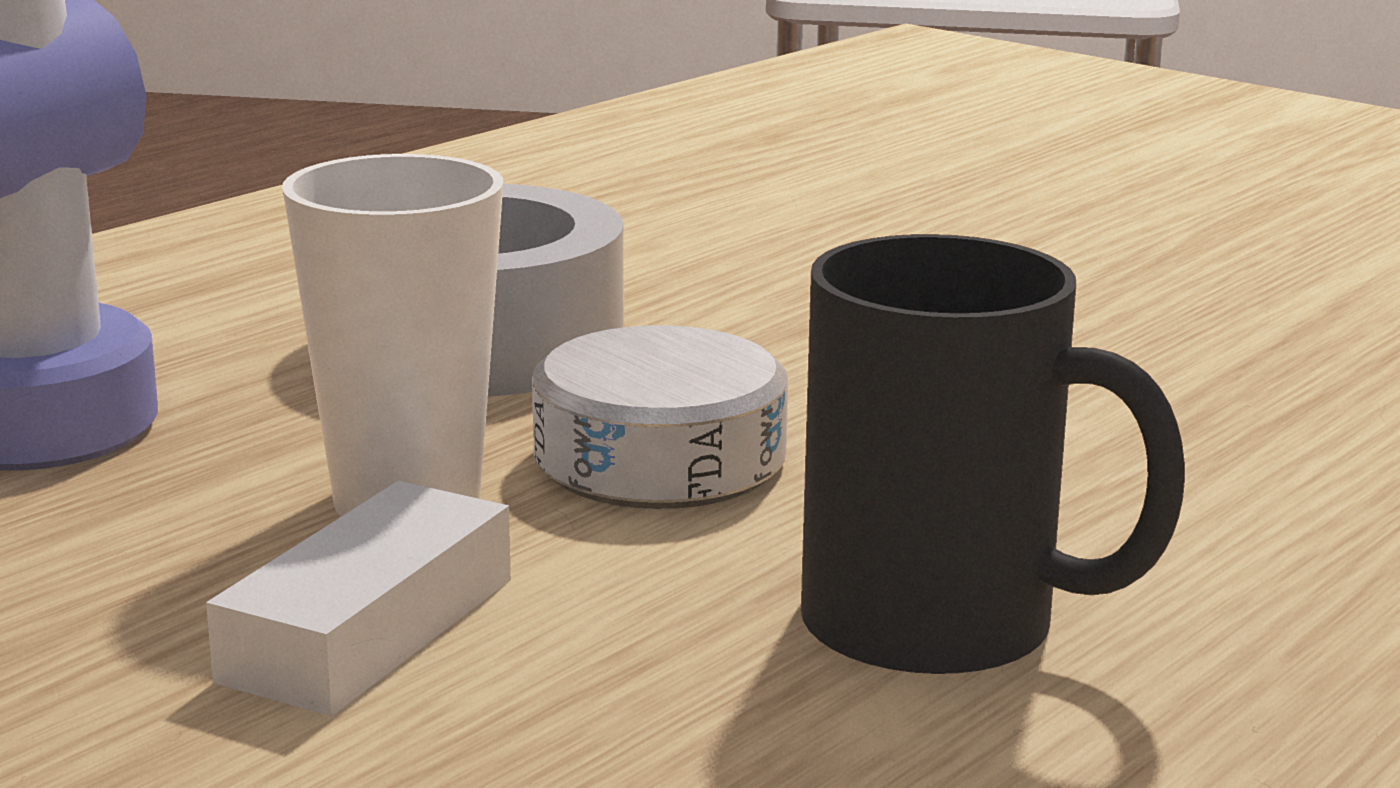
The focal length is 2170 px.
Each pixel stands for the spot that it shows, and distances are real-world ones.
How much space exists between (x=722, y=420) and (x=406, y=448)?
100 mm

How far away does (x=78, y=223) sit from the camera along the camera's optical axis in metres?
0.721

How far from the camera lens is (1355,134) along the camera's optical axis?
1148mm

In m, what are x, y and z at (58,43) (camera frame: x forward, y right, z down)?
(0.698, -0.206, -0.113)

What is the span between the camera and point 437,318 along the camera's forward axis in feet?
2.133

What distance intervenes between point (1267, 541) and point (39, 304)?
404 mm

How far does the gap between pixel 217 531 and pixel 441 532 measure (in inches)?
3.75

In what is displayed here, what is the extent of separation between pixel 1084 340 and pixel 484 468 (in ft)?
0.845

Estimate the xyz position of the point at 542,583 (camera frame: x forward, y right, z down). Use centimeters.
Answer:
(64.6, -4.7, 5.6)

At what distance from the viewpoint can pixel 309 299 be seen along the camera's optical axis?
2.154 ft

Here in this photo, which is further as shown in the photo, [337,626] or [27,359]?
[27,359]

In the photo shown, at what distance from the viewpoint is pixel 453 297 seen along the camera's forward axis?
2.135 feet

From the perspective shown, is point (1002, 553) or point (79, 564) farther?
point (79, 564)

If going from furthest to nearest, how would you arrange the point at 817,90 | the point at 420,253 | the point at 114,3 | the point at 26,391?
the point at 114,3 → the point at 817,90 → the point at 26,391 → the point at 420,253

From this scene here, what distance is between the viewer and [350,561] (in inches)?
23.74

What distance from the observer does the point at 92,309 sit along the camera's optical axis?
2.410 ft

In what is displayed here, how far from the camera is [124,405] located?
731mm

